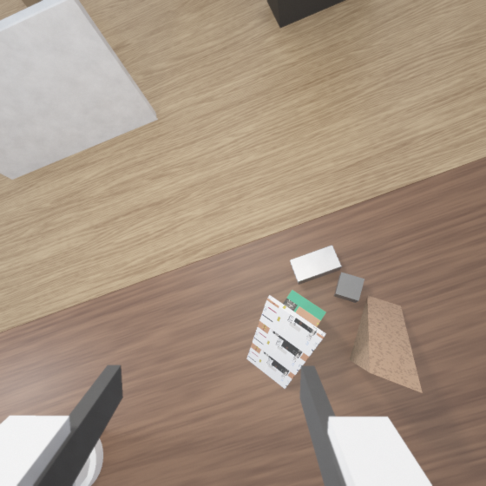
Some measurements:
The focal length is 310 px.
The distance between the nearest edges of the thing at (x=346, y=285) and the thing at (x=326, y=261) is 8 mm.
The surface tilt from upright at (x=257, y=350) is 30 degrees.
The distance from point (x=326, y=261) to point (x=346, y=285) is 43 mm.
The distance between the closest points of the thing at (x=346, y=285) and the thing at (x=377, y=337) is 13 mm.
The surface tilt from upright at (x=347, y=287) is 90 degrees.
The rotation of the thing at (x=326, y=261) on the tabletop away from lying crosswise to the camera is 18 degrees.
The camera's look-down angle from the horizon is 70 degrees.
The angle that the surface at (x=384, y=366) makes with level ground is 58 degrees.
